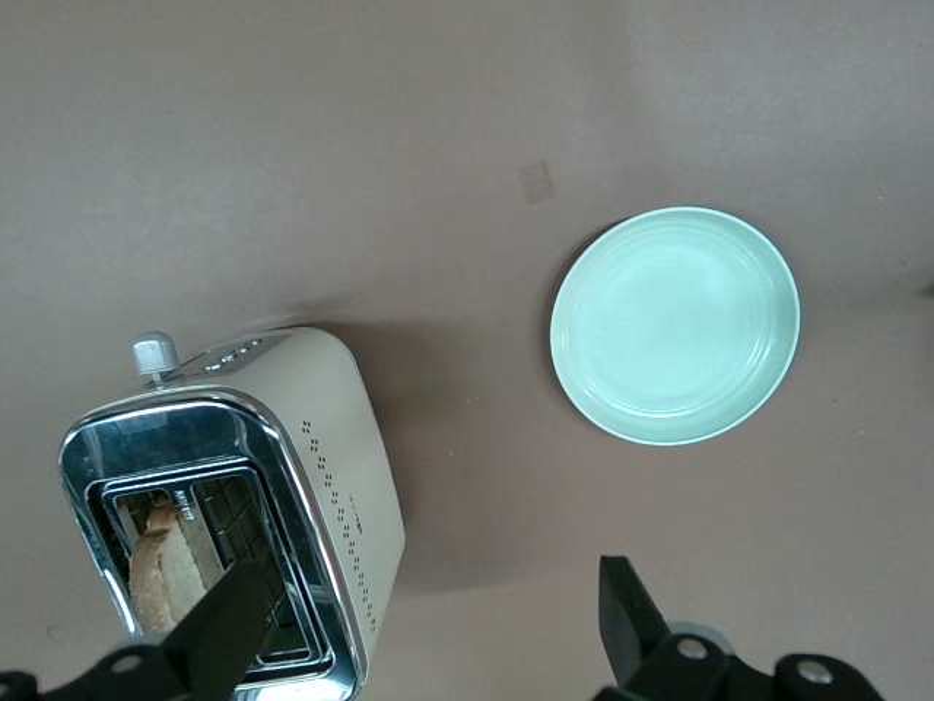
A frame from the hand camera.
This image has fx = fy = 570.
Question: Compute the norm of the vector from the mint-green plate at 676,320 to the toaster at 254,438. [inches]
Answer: 13.4 inches.

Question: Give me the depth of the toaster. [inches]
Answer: 12.9 inches.

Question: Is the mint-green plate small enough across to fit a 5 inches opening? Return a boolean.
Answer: False

